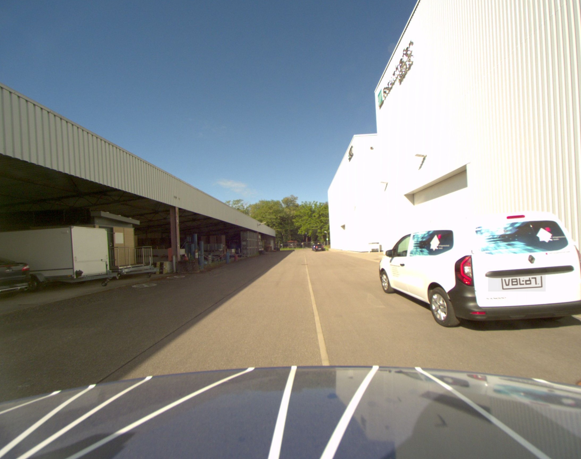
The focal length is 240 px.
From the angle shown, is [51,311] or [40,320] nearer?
[40,320]

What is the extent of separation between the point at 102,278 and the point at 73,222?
3336 mm

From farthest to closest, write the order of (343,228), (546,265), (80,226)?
(343,228) > (80,226) > (546,265)

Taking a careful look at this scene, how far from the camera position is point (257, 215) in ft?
257

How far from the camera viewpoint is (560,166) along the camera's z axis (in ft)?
21.3

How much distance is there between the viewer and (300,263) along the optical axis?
21.3m

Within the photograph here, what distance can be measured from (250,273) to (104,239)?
23.1 feet

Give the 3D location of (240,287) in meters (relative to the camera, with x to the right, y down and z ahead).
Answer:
(-1.96, 2.30, 9.38)

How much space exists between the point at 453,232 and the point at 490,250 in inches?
22.8

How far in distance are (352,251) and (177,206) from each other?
25.8 metres

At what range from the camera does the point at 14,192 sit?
13229 millimetres

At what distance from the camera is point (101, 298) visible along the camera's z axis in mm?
7901

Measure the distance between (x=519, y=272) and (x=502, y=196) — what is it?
6.95 meters

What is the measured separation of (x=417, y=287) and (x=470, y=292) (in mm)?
1268

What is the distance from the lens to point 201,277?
12610 millimetres

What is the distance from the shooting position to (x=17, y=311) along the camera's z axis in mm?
6482

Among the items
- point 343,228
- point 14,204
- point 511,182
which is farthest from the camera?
point 343,228

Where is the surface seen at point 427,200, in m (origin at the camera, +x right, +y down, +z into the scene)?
(8.34, -1.70, 14.60)

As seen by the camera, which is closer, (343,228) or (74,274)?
(74,274)

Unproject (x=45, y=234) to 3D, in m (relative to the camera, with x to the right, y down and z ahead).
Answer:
(-8.91, 0.19, 8.98)

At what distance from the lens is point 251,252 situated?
34.9 metres

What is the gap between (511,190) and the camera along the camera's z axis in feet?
26.2

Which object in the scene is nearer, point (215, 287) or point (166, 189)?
point (215, 287)
